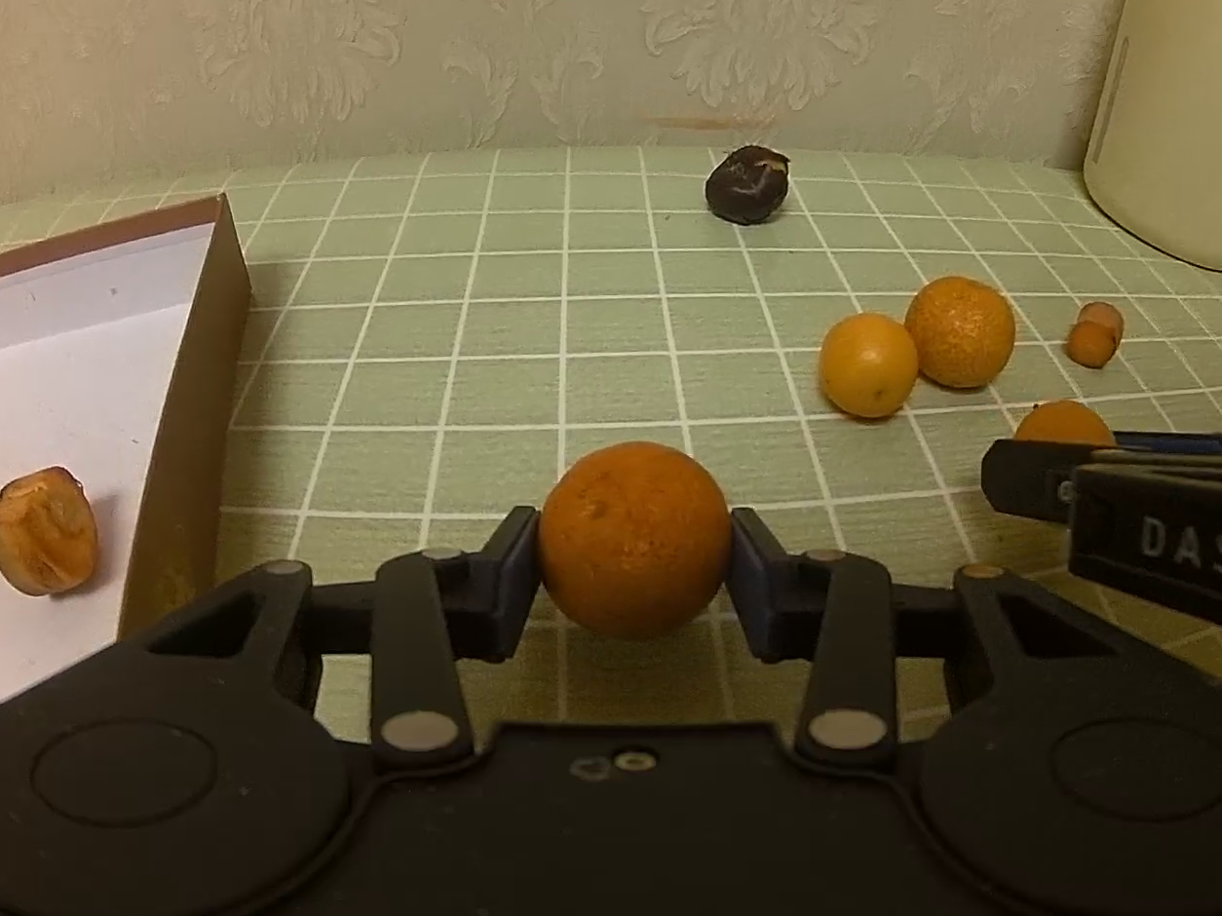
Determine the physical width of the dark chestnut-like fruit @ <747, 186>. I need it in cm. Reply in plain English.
Edge to edge, the dark chestnut-like fruit @ <747, 186> spans 3.8 cm.

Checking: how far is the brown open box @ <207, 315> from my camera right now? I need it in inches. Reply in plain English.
The range from the camera to the brown open box @ <207, 315> is 8.0 in.

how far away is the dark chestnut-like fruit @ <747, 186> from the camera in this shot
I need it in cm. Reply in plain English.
The depth of the dark chestnut-like fruit @ <747, 186> is 31.4 cm.

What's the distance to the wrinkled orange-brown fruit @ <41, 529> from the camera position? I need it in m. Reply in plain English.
The wrinkled orange-brown fruit @ <41, 529> lies at roughly 0.138 m from the camera.

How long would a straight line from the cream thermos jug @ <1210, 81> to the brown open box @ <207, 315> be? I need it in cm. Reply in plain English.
The estimated distance from the brown open box @ <207, 315> to the cream thermos jug @ <1210, 81> is 45.6 cm.

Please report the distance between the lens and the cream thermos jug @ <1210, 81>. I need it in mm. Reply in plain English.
The range from the camera to the cream thermos jug @ <1210, 81> is 269 mm.

